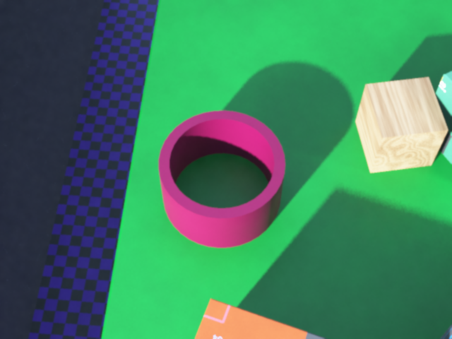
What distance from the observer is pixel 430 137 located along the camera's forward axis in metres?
0.539

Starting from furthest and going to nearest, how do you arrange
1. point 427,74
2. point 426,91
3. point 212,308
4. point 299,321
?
point 427,74 → point 426,91 → point 299,321 → point 212,308

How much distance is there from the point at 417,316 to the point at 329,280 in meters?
0.066

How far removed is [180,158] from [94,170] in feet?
3.644

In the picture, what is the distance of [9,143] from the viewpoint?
1245mm

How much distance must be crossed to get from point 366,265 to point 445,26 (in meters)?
0.254

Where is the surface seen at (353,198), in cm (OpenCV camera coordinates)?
(9.9, 2.3, 56.1)

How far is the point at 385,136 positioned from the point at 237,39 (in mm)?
182

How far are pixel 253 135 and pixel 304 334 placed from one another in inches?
6.73

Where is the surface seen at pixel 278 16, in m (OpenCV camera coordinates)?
(0.048, -0.140, 0.659)

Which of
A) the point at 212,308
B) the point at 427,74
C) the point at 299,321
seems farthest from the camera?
the point at 427,74

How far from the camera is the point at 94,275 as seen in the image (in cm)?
150.2

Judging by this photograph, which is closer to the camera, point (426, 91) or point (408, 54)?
point (426, 91)

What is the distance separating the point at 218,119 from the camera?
1.775 ft

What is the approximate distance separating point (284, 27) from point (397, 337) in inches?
11.64

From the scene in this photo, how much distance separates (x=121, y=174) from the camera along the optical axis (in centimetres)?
163.0

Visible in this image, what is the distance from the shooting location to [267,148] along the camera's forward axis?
0.538m

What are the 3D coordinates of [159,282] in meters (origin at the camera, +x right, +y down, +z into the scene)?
(-0.049, 0.082, 0.524)

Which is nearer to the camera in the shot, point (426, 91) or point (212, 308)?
point (212, 308)

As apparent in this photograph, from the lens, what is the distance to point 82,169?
1636mm

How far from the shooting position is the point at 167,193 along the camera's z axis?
0.513m

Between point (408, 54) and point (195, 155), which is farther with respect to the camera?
point (408, 54)

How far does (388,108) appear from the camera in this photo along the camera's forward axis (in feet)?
1.785
